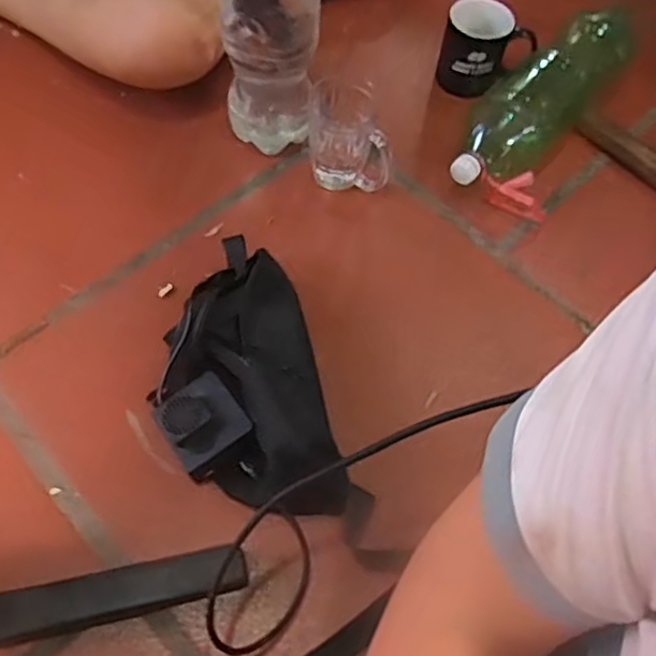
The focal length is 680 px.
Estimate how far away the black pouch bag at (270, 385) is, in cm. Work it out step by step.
Edges: (241, 235), (347, 525)
True span ≈ 29.4 cm
Apparent span = sqrt((347 - 241)^2 + (525 - 235)^2) = 309 px
Distance = focal length * true span / apparent span = 680 * 29.4 / 309 = 64.7 cm
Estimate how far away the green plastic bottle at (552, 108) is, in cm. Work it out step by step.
Edges: (619, 9), (464, 186)
True span ≈ 28.7 cm
Apparent span = sqrt((619 - 464)^2 + (186 - 9)^2) = 235 px
Distance = focal length * true span / apparent span = 680 * 28.7 / 235 = 83.0 cm
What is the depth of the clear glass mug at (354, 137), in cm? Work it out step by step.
Edges: (342, 81), (342, 191)
True span ≈ 12.8 cm
Apparent span = 191 - 81 = 110 px
Distance = focal length * true span / apparent span = 680 * 12.8 / 110 = 79.1 cm
